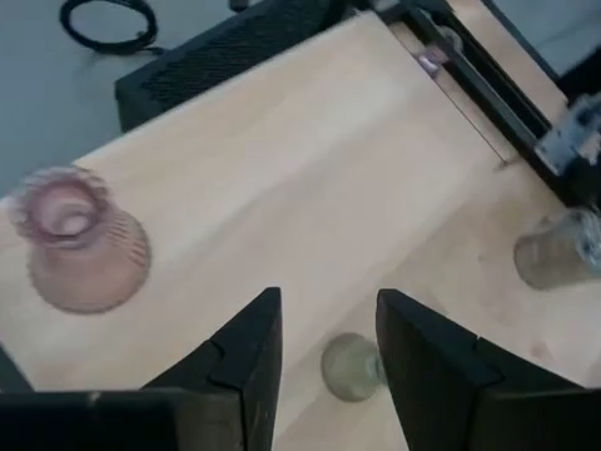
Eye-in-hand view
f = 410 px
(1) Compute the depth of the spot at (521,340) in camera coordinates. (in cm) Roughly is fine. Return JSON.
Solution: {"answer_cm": 51}
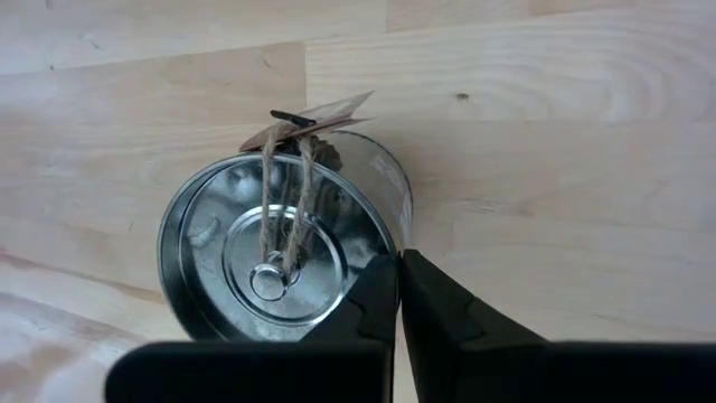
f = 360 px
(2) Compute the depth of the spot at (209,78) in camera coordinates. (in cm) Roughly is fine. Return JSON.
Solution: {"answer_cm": 24}
